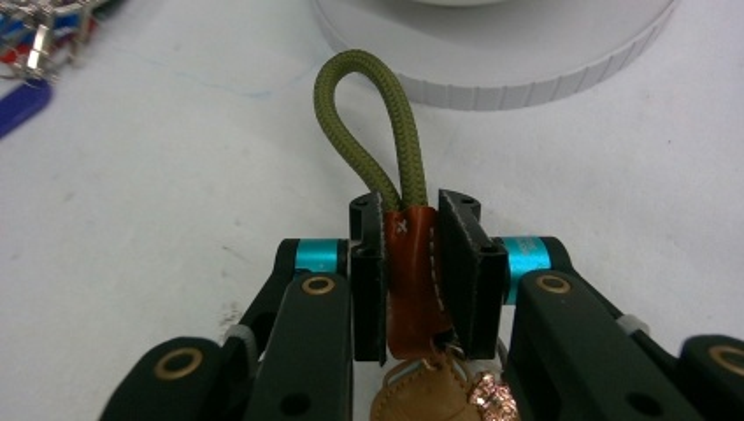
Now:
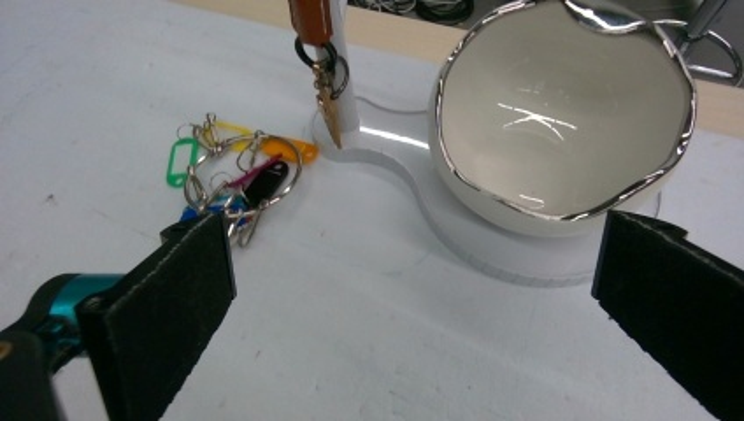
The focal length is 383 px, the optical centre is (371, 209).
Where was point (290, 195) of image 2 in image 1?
[141, 1]
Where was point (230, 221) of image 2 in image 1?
[40, 22]
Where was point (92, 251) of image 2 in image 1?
out of view
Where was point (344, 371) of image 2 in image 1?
[173, 218]
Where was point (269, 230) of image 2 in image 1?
[111, 46]
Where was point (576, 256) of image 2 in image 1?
[525, 56]
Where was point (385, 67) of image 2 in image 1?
out of view
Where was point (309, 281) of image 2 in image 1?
[149, 107]
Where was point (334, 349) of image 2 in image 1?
[164, 191]
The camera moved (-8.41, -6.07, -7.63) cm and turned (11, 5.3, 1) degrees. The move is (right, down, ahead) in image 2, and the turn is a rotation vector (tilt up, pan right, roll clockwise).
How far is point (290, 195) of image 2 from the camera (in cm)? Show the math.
Same point in image 1: (141, 1)
Lens distortion: small
Corrected for the turn = (141, 1) rotated by (-11, -5.3, -1) degrees = (108, 83)
Disparity in x = 108 − 290 = -182 px
Pixels from centre = 108 − 371 = -263 px
Depth = (focal length × move right − pixels from centre × move ahead) ÷ disparity = (383 × (-8.41) − (-263) × (-7.63)) ÷ (-182) = (-3221.03 − 2006.69) ÷ (-182) = -5227.72 ÷ (-182) = 28.7 cm
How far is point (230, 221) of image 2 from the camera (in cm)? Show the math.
Same point in image 1: (40, 22)
Lens distortion: small
Corrected for the turn = (40, 22) rotated by (-11, -5.3, -1) degrees = (-2, 100)
Disparity in x = -2 − 230 = -232 px
Pixels from centre = -2 − 371 = -373 px
Depth = (focal length × move right − pixels from centre × move ahead) ÷ disparity = (383 × (-8.41) − (-373) × (-7.63)) ÷ (-232) = (-3221.03 − 2845.99) ÷ (-232) = -6067.02 ÷ (-232) = 26.2 cm
